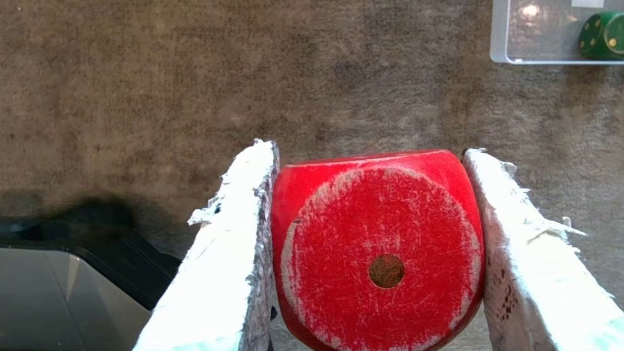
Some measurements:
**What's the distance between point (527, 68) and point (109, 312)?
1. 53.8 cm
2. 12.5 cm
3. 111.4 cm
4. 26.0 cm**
1

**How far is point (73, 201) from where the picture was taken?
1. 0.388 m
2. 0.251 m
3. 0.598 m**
3

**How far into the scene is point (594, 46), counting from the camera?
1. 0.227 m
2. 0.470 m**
2

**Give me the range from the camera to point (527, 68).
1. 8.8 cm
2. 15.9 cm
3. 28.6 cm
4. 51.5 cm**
4

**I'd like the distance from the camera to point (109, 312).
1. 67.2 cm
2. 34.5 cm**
2

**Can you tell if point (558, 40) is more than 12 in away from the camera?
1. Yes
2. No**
1

